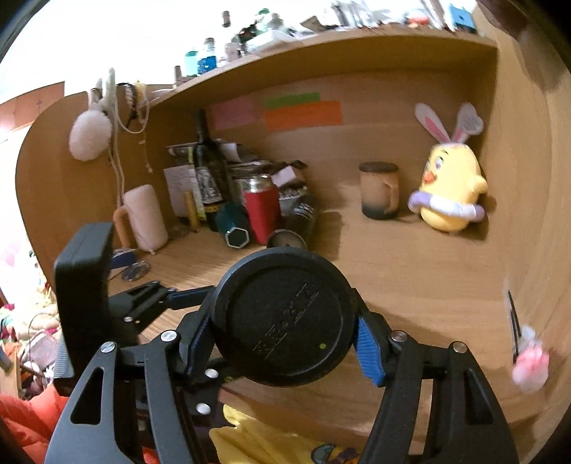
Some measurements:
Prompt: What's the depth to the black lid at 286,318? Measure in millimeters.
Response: Looks like 96 mm.

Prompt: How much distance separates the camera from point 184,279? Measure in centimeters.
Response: I'd say 34.6 cm.

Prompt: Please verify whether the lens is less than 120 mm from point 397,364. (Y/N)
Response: Y

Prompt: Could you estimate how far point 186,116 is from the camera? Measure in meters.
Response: About 0.584 m from the camera.

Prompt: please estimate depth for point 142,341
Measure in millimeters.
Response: I'd say 217 mm.

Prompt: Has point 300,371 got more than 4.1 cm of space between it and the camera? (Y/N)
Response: Y

